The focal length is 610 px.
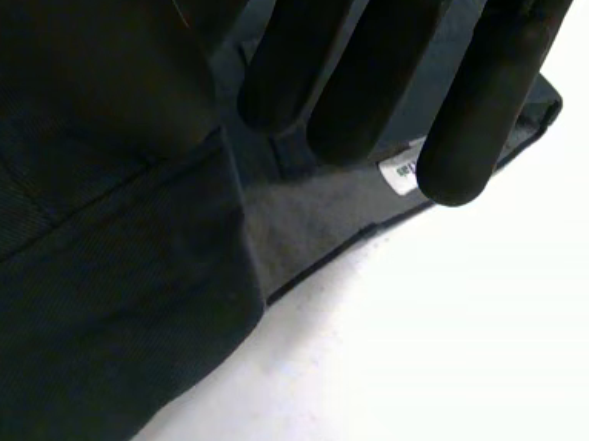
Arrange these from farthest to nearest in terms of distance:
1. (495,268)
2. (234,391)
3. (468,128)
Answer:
(495,268) → (234,391) → (468,128)

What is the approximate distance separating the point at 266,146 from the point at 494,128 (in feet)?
0.40

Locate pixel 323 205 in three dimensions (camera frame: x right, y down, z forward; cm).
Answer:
(1.1, -0.6, 23.1)

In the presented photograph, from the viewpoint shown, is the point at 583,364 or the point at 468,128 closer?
the point at 468,128

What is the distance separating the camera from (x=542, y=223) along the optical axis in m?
0.30

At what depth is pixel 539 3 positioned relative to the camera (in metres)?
0.11

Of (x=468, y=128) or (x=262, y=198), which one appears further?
(x=262, y=198)

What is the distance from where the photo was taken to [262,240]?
211 mm

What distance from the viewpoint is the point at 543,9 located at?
0.11 meters

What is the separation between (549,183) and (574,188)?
0.82 inches

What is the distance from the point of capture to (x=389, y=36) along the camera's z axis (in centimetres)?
12.5

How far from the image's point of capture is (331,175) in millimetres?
239

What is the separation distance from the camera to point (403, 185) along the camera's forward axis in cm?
26.1

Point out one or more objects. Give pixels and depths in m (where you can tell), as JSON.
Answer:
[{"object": "garment", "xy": [9, 329]}, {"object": "small white tag", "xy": [400, 174], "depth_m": 0.263}]

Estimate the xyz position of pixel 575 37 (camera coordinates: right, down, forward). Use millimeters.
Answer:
(215, -140, 465)

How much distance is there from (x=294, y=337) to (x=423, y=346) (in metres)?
0.06

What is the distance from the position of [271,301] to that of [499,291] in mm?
112

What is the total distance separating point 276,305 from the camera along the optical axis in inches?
8.06
